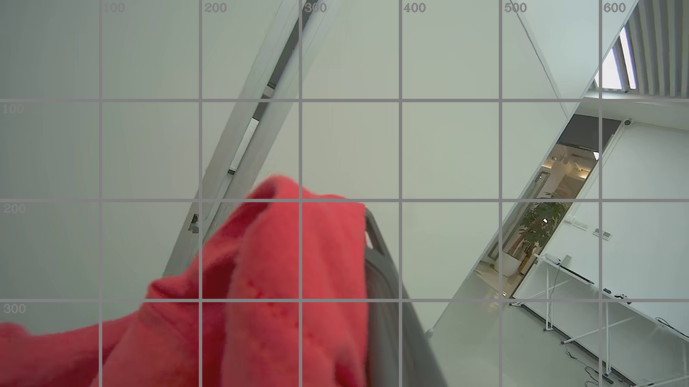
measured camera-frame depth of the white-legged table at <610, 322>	271.0 centimeters.
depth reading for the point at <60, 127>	34.7 centimeters.
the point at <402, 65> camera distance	55.8 centimeters.
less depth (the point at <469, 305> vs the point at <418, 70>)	The point at <418, 70>.
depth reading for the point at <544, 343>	265.2 centimeters.
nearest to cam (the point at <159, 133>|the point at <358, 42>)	The point at <159, 133>.
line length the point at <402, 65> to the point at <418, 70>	4.6 centimeters.
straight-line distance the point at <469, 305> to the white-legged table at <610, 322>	164.4 centimeters.
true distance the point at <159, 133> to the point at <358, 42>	38.0 centimeters.
